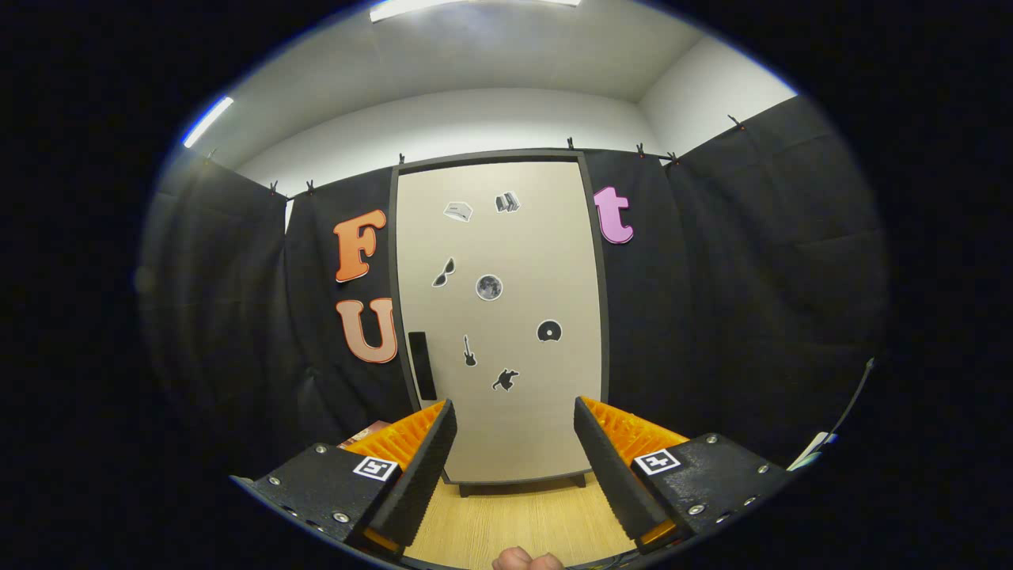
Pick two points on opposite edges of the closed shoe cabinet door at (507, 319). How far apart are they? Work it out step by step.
Actual size: about 38.1 cm
Opposite edges: (402, 328), (607, 312)
Size in the image = sqrt((607 - 402)^2 + (328 - 312)^2) = 206 px
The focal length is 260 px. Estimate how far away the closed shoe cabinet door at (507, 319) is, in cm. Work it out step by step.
Depth = focal length * actual size / size in the image = 260 * 38.1 / 206 = 48.1 cm
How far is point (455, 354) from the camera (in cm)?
45.3
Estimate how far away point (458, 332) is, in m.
0.46
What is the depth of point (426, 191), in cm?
44.4
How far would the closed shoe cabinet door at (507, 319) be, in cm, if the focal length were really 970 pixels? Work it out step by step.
Depth = focal length * actual size / size in the image = 970 * 38.1 / 206 = 179.4 cm
